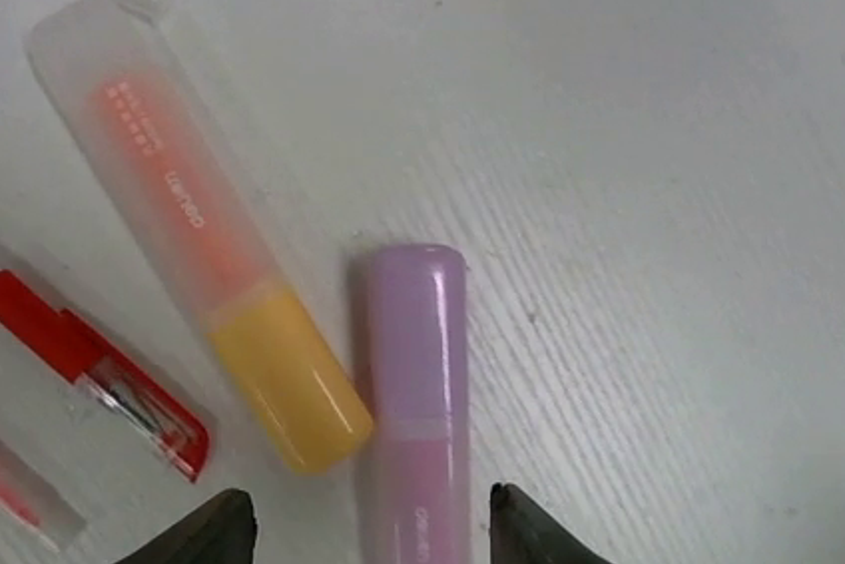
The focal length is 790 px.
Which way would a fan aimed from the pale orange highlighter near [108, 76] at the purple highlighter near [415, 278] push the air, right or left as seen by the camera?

right

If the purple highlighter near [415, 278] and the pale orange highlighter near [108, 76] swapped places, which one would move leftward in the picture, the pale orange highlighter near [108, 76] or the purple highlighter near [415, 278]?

the purple highlighter

